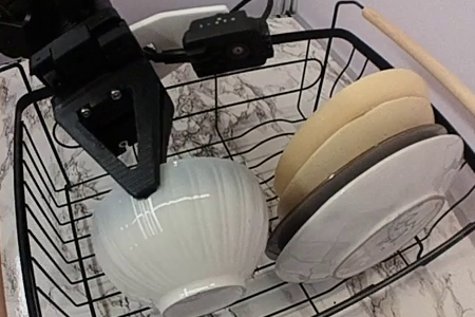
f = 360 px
Is the white bowl small enough across to fit a 5cm opening?
A) Yes B) No
Answer: B
How far does the rack lie from the point of view of this shot?
A) 55.7cm B) 30.5cm C) 185.6cm D) 101.7cm
Answer: A
Of the plate at 403,186 and the white bowl, which one is farther from the camera?
A) the plate B) the white bowl
Answer: A
